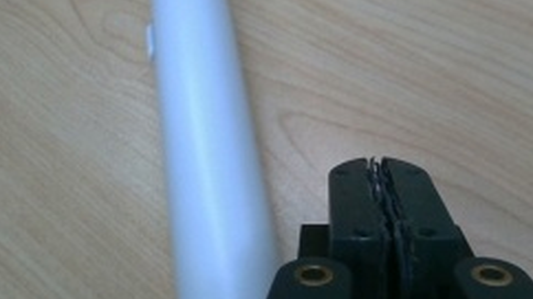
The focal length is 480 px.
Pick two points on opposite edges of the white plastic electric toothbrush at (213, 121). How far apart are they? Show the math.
Physical size ≈ 2.5 cm
Edge pixels: (163, 127), (248, 118)
Apparent size = √((248 - 163)² + (127 - 118)²) = 85 px
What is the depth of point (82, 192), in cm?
14.1
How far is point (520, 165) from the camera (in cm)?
13.8
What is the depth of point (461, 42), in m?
0.157
